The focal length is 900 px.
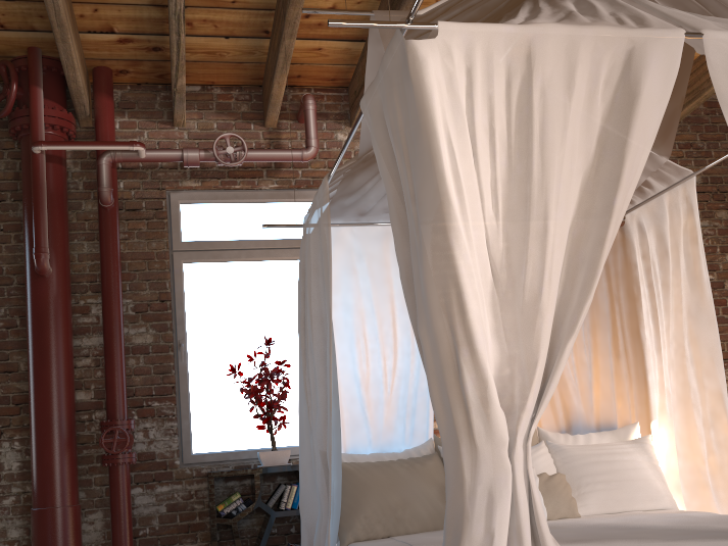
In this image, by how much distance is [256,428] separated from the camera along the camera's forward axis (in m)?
5.82

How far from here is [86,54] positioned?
5.61 metres

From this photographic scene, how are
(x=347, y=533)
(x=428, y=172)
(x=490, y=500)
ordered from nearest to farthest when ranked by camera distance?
(x=490, y=500), (x=428, y=172), (x=347, y=533)

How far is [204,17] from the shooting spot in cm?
531

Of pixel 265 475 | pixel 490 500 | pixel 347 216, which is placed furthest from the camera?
pixel 265 475

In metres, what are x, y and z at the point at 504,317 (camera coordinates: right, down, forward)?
(0.40, 0.13, 2.54)

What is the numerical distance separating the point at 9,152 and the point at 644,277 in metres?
3.93

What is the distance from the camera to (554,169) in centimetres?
256

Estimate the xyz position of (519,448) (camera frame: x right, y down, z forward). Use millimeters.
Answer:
(423, 476, 2403)

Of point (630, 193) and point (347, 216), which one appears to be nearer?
point (630, 193)

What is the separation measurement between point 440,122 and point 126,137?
12.7ft

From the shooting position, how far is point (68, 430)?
527 centimetres

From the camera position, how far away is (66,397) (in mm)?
5297

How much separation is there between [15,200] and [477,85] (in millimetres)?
4008

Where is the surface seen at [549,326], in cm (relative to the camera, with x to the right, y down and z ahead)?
(52, 15, 248)

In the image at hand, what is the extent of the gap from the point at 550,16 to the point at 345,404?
2.29m

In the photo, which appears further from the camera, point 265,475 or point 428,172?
point 265,475

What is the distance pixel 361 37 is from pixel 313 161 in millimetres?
919

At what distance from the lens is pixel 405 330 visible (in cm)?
471

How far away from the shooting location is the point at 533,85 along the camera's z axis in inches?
102

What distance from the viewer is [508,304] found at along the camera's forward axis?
255cm

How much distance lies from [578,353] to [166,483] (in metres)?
2.64

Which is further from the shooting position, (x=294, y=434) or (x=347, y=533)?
(x=294, y=434)
